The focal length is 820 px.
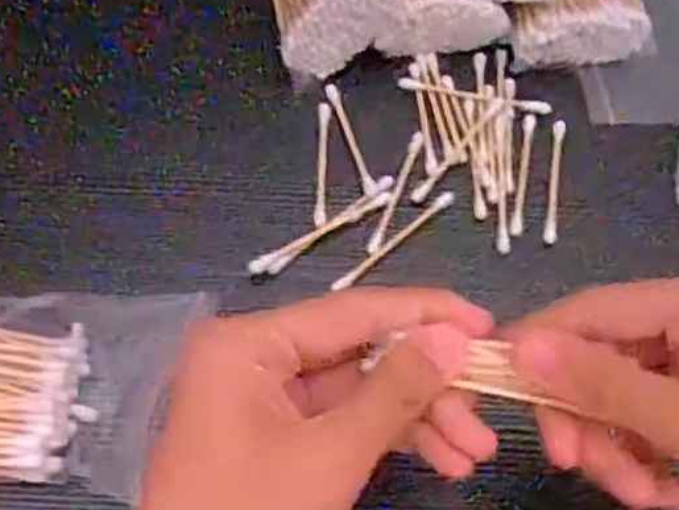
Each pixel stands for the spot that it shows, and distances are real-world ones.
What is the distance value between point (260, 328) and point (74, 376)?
10.3cm

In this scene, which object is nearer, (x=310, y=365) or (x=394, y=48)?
(x=310, y=365)

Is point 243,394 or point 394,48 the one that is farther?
point 394,48

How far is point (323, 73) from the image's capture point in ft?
1.25

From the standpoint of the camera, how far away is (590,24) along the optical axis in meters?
0.38

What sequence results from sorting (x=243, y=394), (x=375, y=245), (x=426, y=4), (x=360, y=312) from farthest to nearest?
(x=426, y=4)
(x=375, y=245)
(x=360, y=312)
(x=243, y=394)

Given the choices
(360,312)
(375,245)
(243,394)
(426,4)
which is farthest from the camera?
(426,4)

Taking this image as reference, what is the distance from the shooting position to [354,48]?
38.0cm

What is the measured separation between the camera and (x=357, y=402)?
0.23 metres

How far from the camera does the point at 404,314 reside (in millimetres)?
237

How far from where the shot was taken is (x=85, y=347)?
29.6cm

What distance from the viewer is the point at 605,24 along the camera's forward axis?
0.38 meters

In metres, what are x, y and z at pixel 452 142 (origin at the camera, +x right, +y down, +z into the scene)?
(0.050, -0.049, 0.362)

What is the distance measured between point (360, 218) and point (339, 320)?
113 millimetres

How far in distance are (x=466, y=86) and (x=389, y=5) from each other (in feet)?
0.17

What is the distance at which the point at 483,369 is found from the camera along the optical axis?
24.1 centimetres

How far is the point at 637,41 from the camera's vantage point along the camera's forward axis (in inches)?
14.98

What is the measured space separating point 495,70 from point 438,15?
0.04 metres

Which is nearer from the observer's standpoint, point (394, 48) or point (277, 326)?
point (277, 326)

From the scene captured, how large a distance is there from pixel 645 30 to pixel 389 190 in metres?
0.15

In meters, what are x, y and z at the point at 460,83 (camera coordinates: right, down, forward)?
(0.057, -0.080, 0.386)

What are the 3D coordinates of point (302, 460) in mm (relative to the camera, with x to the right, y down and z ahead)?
(-10, 54, 214)

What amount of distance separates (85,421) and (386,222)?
0.14m
